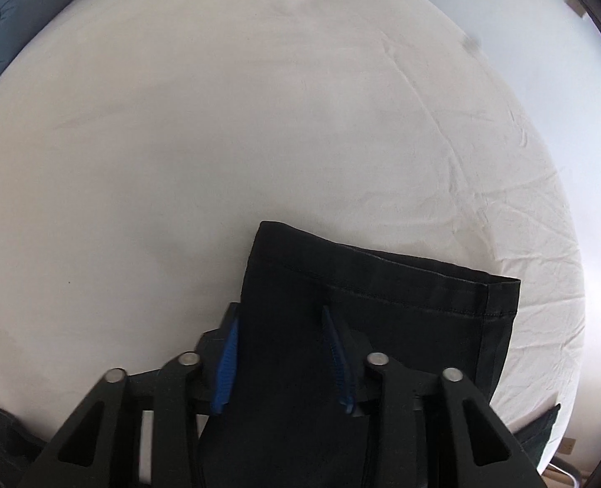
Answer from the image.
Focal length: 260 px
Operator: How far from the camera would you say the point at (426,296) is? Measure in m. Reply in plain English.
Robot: From the lens, the point at (426,296) is about 0.141 m away.
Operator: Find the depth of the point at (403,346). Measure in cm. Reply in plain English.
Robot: In this image, the depth of the point at (403,346) is roughly 13.8 cm.
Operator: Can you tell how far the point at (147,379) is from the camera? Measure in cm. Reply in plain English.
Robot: From the lens, the point at (147,379) is about 6.6 cm away.
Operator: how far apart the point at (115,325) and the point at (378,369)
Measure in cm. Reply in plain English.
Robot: The actual distance between the point at (115,325) and the point at (378,369) is close to 14.4 cm.
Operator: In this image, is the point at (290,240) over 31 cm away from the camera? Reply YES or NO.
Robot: NO
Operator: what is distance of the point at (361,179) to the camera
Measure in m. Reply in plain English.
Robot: The point at (361,179) appears at a camera distance of 0.151 m.
